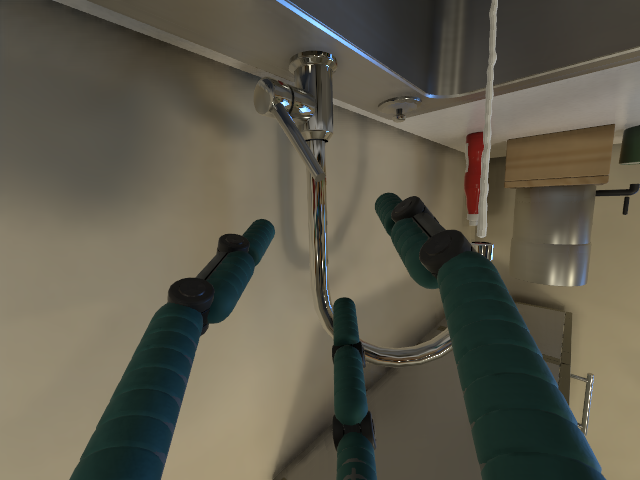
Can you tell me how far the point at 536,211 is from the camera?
725mm

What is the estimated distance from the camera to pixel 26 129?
0.673 ft

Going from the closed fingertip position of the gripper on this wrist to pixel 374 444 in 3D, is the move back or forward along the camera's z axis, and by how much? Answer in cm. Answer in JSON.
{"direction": "back", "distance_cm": 5.0}

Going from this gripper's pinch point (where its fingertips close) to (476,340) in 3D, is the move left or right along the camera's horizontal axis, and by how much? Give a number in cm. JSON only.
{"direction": "right", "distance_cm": 2.5}

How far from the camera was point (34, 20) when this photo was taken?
0.670 feet

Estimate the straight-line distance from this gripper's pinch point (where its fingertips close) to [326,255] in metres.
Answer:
0.155

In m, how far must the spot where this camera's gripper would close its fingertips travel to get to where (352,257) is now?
0.364

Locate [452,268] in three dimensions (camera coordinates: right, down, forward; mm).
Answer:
(36, 8, 74)

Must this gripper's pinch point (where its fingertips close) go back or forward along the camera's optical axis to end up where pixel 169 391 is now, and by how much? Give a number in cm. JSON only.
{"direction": "back", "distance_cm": 10.0}

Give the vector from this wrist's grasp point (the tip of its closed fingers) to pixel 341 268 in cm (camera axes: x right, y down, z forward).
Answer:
(3.3, 4.2, 33.6)

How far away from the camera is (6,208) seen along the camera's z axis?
0.659 feet

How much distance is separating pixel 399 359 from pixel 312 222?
19.7 centimetres

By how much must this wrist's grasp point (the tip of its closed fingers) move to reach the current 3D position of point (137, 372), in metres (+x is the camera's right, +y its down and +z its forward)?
(-0.052, 0.021, -0.100)

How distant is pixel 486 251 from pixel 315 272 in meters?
0.195

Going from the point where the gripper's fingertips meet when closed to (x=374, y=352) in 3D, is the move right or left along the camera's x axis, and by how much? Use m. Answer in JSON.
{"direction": "right", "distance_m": 0.060}

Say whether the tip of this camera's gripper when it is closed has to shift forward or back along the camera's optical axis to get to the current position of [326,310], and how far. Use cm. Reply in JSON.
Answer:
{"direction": "forward", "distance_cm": 15.9}

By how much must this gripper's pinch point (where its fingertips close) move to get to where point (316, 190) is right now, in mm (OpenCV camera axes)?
(-11, -67, 139)

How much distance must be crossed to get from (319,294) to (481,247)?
0.192 meters

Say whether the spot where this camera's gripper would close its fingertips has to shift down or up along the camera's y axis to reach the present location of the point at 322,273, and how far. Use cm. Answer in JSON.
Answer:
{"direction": "down", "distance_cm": 2.8}

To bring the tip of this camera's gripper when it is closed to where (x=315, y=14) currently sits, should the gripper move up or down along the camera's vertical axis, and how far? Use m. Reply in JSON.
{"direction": "up", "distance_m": 0.201}
